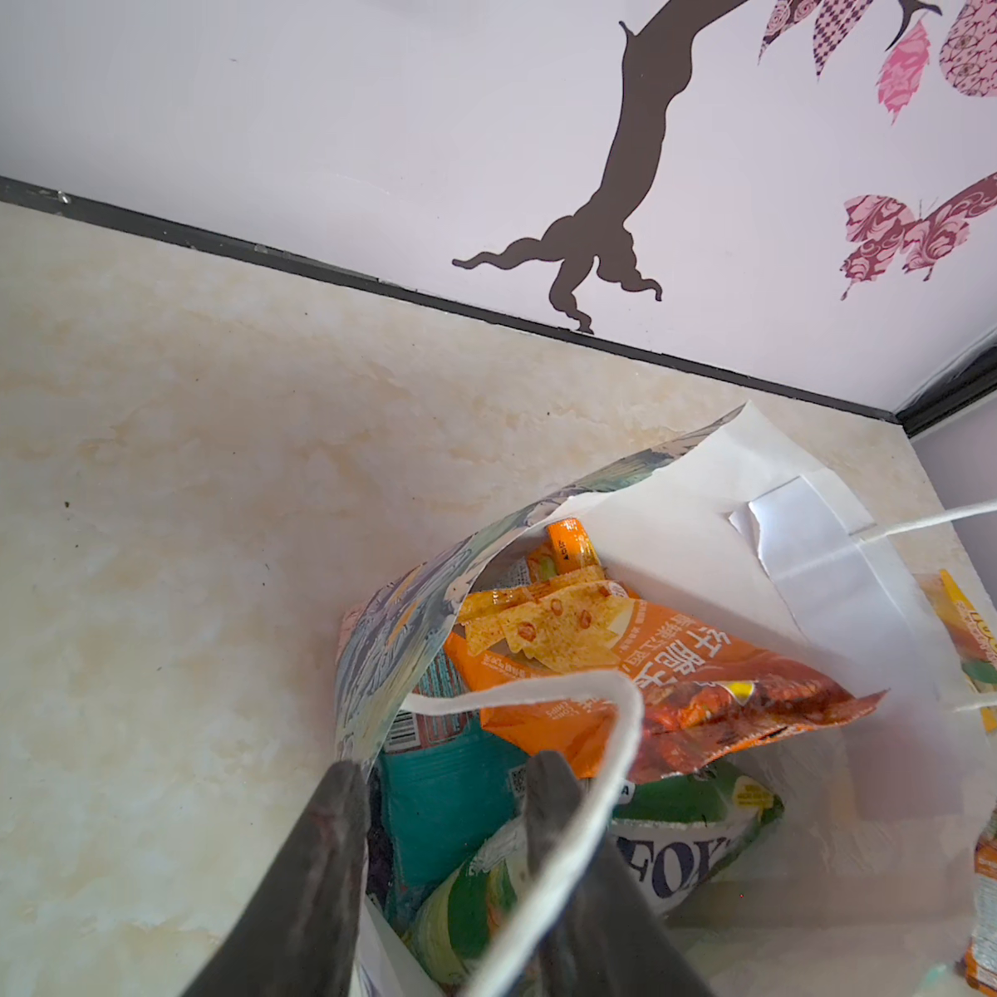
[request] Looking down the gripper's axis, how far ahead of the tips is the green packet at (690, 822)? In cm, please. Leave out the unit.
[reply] 7.3
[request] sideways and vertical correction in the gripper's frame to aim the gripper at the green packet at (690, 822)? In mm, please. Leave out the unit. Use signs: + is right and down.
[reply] [97, 120]
